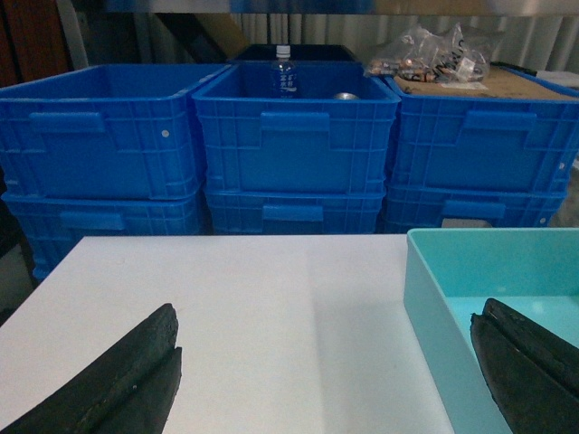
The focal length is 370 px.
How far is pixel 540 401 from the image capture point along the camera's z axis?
7.5 cm

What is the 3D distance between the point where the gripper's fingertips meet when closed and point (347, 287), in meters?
0.402

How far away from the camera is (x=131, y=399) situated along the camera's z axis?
3.19 inches

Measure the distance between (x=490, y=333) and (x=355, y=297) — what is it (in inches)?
15.20

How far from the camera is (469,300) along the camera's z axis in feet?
1.514

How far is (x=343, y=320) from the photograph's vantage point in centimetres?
43.8

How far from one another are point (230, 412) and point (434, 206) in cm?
49.5

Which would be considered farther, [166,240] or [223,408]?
[166,240]

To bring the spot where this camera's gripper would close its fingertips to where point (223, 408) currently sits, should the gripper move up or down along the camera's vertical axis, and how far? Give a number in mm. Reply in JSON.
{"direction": "down", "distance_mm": 147}

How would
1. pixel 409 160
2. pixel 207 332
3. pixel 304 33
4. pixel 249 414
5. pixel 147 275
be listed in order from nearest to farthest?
pixel 249 414 < pixel 207 332 < pixel 147 275 < pixel 409 160 < pixel 304 33

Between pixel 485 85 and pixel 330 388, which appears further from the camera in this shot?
pixel 485 85

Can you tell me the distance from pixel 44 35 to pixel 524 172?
1.038m

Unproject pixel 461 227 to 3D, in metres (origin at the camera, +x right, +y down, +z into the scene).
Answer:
(0.304, 0.002, 0.675)

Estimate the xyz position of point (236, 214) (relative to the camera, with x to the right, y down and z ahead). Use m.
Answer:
(-0.107, -0.021, 0.647)

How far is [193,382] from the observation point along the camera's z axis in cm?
36.4

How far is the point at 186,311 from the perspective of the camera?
455 mm

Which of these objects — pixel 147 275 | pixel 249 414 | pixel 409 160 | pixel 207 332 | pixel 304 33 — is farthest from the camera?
pixel 304 33

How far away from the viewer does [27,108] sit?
20.37 inches

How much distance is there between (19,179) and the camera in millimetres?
578

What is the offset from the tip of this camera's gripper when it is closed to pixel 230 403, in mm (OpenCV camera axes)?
(-72, 145, 244)

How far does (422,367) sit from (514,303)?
0.167 m

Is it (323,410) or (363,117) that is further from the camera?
(363,117)

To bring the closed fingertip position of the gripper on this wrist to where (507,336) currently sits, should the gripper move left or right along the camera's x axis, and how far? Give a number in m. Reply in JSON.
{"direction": "right", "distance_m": 0.041}

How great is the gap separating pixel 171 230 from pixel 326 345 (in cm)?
34.1

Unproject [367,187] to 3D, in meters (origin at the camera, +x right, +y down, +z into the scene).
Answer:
(0.118, -0.065, 0.615)

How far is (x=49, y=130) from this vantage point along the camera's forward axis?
0.527m

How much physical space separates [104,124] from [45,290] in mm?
242
